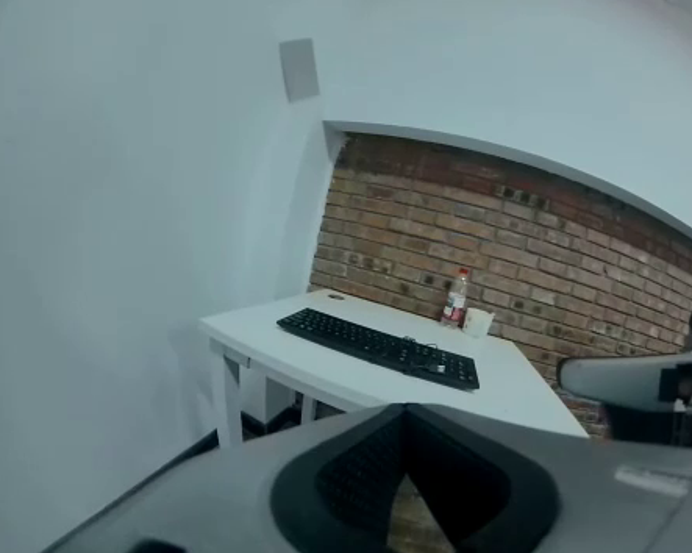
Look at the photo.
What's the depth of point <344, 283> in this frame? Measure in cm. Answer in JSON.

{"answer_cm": 100.5}

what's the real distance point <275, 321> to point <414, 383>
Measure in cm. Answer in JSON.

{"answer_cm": 35.7}

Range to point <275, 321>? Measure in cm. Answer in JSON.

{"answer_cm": 57.3}

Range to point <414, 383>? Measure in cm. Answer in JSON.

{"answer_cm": 38.5}

